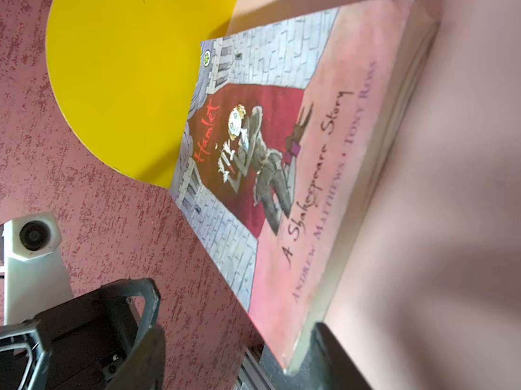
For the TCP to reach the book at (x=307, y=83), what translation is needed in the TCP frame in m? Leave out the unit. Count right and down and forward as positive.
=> (0.036, -0.054, 0.082)
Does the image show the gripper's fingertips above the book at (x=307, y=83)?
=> no
